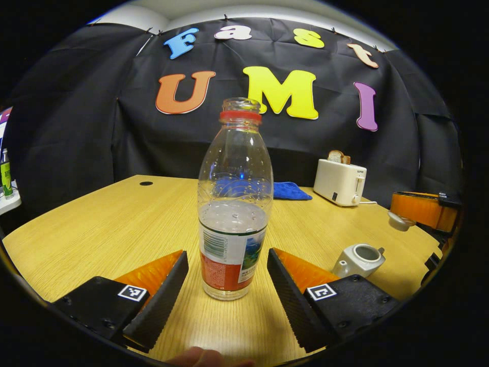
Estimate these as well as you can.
Operator: Depth to the bottle at pixel (235, 180), please. A rough figure will do.
Robot: 4 inches.
Operator: Any idea how wide the bottle at pixel (235, 180) is? A rough figure will do.
Robot: 2 inches.
